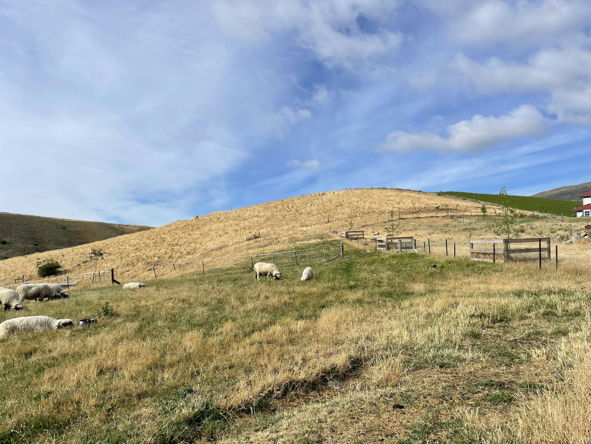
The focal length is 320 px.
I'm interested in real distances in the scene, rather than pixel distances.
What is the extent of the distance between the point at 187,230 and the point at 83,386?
6640 centimetres

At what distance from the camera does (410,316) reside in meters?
8.65

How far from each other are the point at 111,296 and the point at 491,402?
17.3 metres

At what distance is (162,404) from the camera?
5.01m

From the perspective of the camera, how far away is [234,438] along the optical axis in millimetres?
4188

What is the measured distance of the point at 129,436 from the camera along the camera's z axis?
4.27m

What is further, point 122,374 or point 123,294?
point 123,294

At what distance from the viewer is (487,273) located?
15.2 m

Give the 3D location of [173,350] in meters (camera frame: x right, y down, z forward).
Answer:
(-2.81, 2.96, 7.30)

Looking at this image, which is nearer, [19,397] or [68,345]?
[19,397]

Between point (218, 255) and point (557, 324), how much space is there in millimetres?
42236

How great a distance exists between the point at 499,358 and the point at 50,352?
10016 mm

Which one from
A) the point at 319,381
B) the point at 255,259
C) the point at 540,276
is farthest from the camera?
the point at 255,259

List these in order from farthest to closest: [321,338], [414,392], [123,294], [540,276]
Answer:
[123,294] > [540,276] > [321,338] > [414,392]

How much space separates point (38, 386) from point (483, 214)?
4345cm

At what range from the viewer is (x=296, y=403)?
514 centimetres

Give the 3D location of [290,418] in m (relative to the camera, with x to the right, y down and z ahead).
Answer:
(-0.08, 2.79, 4.52)

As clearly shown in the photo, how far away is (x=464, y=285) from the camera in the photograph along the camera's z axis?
42.6 feet

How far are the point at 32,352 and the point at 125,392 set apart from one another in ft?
14.4

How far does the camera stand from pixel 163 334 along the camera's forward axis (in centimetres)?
880

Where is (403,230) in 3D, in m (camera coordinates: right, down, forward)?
(14.55, 1.20, 42.94)

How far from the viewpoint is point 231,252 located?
45.4 meters

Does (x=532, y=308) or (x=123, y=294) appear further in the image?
(x=123, y=294)
